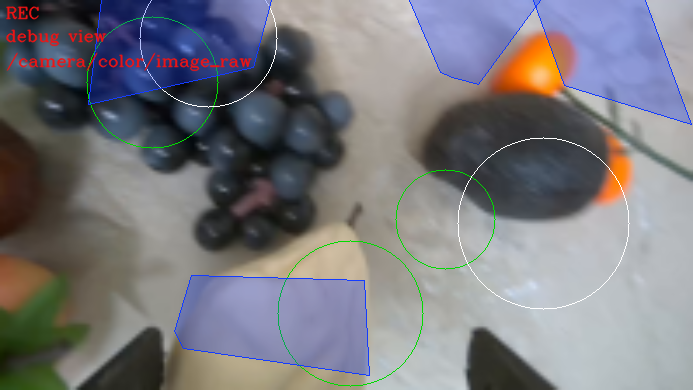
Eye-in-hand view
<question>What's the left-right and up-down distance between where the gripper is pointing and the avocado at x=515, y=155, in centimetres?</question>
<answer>right 8.7; up 3.5</answer>
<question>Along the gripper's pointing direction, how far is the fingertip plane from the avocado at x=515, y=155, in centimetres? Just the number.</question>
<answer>5.9</answer>
